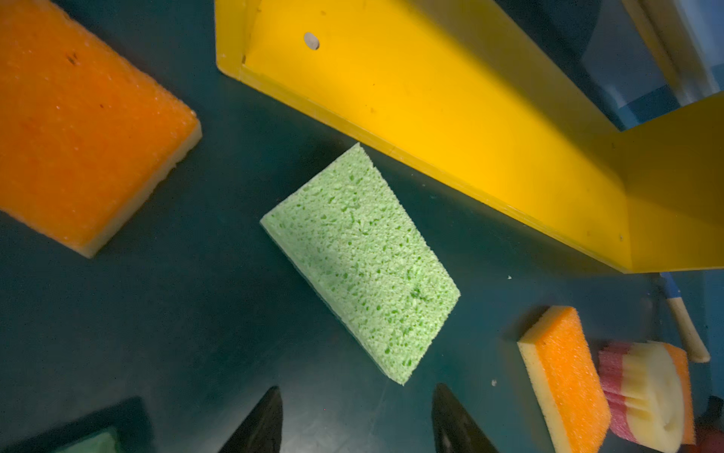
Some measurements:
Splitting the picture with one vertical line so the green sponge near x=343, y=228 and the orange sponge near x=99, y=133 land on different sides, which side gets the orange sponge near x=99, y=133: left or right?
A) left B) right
A) left
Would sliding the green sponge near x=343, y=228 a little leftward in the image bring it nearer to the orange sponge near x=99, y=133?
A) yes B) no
A) yes
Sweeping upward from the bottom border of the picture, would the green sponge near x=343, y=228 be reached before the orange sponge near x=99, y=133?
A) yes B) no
A) yes
